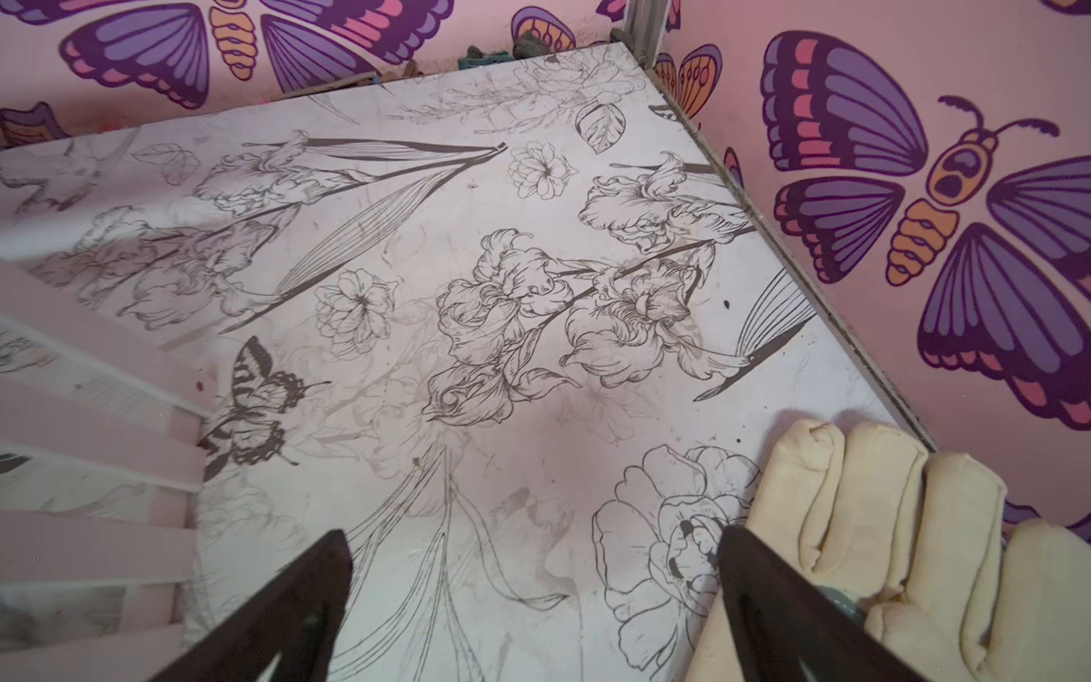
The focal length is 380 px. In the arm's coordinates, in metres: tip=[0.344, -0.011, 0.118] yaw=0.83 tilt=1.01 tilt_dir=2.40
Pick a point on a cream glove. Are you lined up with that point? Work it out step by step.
Cream glove: pixel (886, 531)
Where the gripper would land if lowered vertically: (538, 570)
Gap right in the picture ≈ 0.165 m
Gap up in the picture ≈ 0.017 m
Picture right, in the arm's axes = (cos(yaw), sin(yaw)) = (cos(0.83), sin(0.83)) = (0.675, 0.738)
Picture up, in the arm's axes = (-sin(yaw), cos(yaw)) = (-0.738, 0.675)
Move = gap right * picture right + gap up * picture up = 0.165 * (0.675, 0.738) + 0.017 * (-0.738, 0.675) = (0.099, 0.133) m
Goal = tip + move = (0.344, -0.011) + (0.099, 0.133) = (0.443, 0.122) m
Distance to move = sqrt(0.099^2 + 0.133^2) = 0.166 m
Lined up (within 0.02 m)? 0.166 >= 0.02, so no
